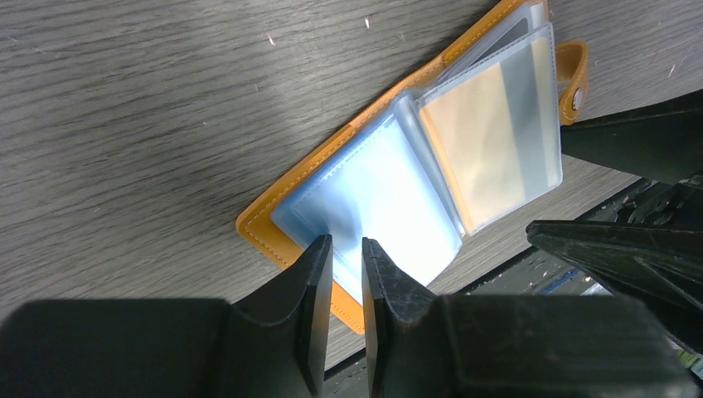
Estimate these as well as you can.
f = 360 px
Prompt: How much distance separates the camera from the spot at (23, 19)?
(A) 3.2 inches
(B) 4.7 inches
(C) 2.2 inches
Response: (A)

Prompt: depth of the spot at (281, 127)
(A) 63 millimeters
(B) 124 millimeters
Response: (B)

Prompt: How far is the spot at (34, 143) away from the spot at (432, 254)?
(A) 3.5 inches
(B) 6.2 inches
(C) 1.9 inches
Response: (B)

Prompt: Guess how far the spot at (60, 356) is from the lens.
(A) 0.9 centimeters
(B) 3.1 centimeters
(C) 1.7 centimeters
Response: (B)

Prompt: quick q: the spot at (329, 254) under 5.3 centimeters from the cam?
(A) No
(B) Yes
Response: (A)

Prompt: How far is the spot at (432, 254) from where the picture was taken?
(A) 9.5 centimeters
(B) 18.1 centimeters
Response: (B)

